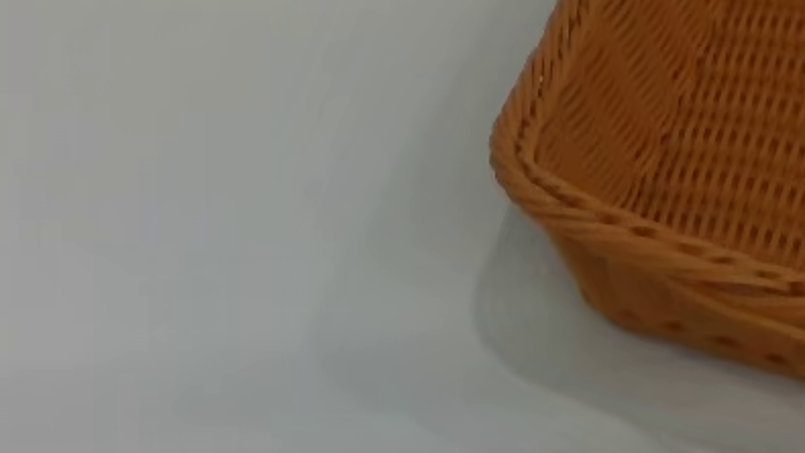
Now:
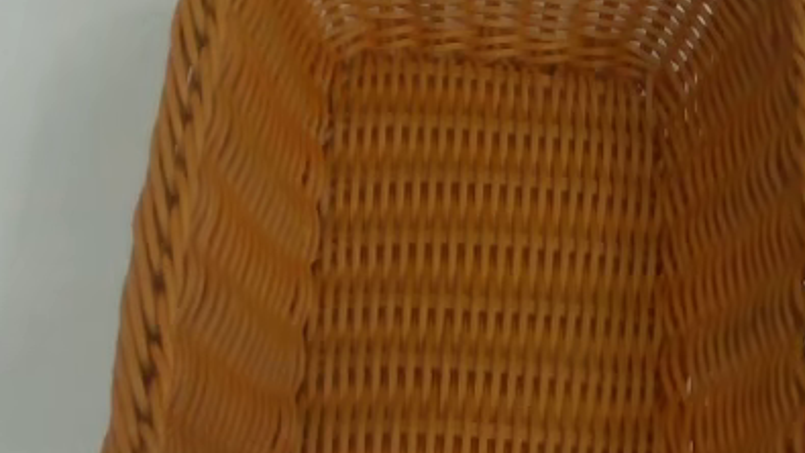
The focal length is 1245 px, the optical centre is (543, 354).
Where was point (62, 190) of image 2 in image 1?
out of view
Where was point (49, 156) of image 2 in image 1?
out of view
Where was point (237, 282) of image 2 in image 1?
[644, 20]
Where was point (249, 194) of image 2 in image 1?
out of view
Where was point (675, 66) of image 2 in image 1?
out of view
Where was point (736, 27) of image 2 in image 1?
out of view
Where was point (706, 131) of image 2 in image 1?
out of view
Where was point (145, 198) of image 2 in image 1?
out of view
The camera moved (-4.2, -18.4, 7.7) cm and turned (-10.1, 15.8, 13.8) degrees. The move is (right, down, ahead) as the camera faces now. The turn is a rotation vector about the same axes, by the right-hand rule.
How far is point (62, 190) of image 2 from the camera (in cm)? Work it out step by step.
In image 1: out of view, so can't triangulate
Depth by eye ≈ 43.2 cm
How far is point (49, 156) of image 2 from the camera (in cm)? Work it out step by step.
In image 1: out of view, so can't triangulate
Depth by eye ≈ 43.6 cm
